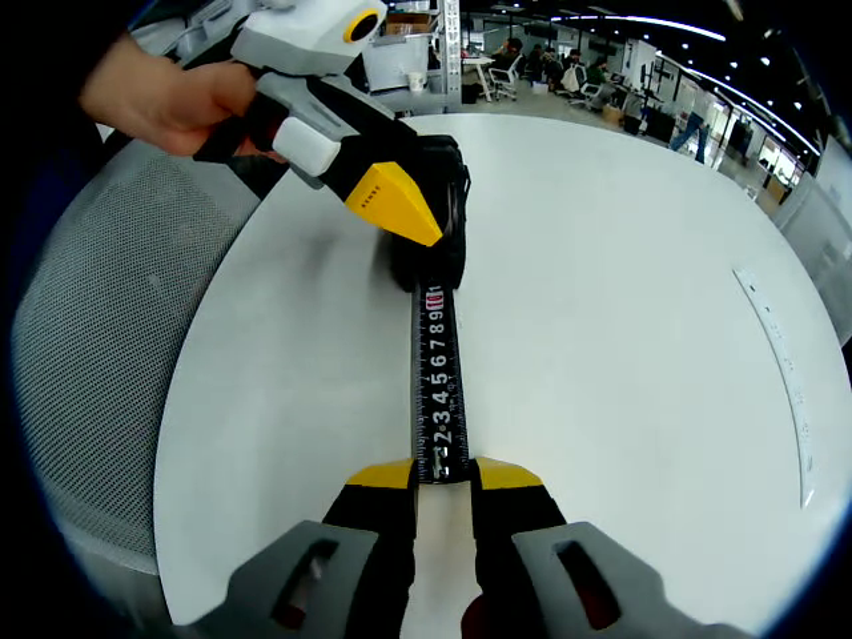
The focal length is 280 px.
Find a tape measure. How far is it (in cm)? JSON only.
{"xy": [442, 453], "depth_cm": 11.5}
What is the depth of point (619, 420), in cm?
12.9
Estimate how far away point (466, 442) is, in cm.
11.9
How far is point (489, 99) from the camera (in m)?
3.176
